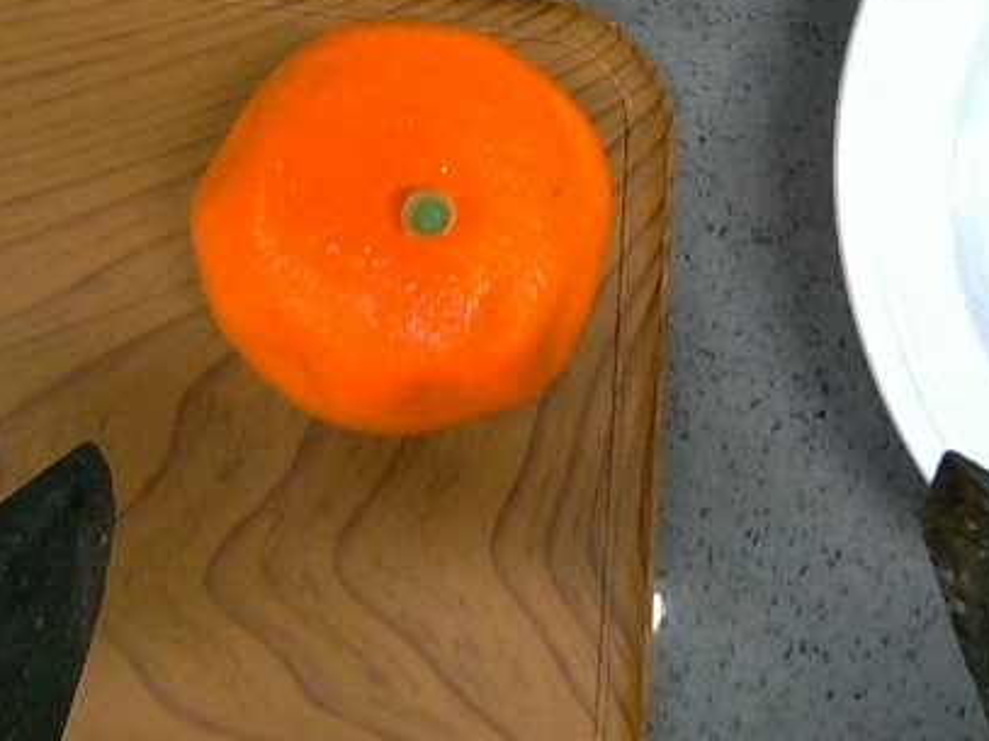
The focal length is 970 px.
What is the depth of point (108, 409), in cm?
19.7
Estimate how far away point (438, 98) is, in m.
0.16
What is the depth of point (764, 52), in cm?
23.8
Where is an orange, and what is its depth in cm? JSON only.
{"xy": [402, 219], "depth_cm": 14.5}
